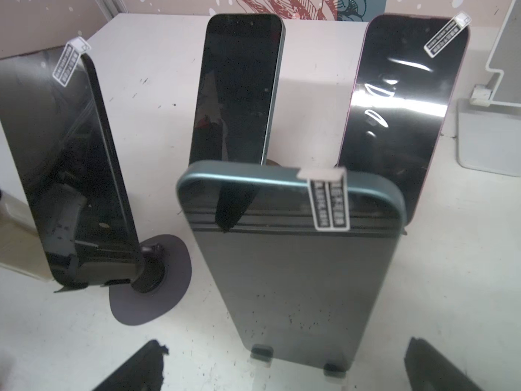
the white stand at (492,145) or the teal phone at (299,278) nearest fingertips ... the teal phone
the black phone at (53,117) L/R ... left
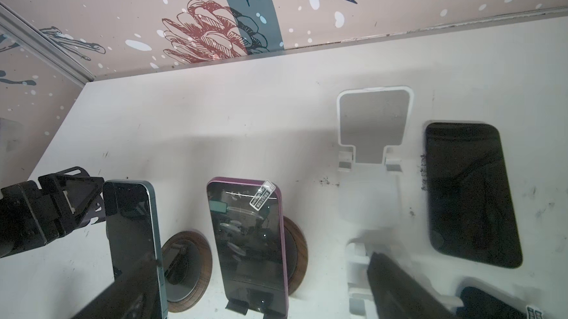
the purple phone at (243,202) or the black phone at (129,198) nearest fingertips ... the purple phone
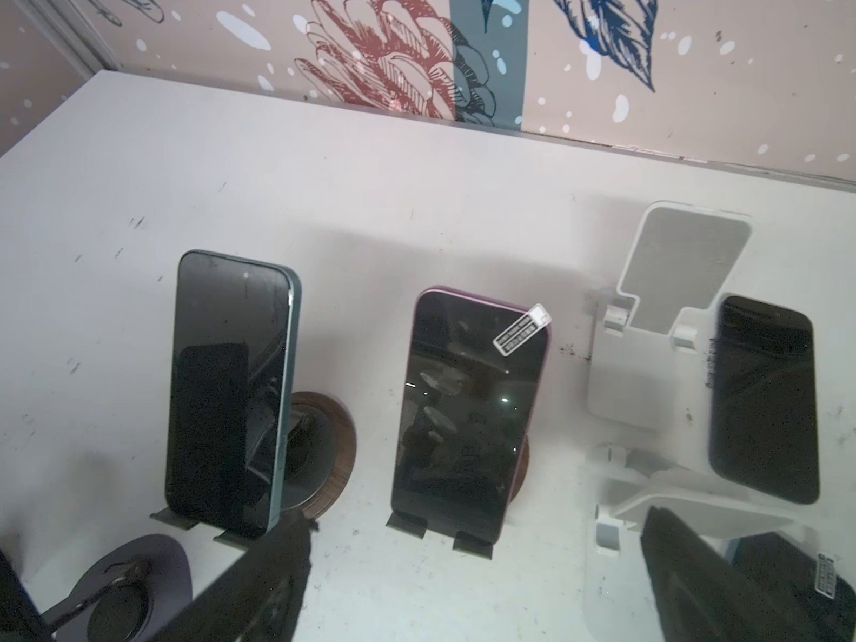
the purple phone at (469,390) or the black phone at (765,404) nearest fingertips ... the purple phone
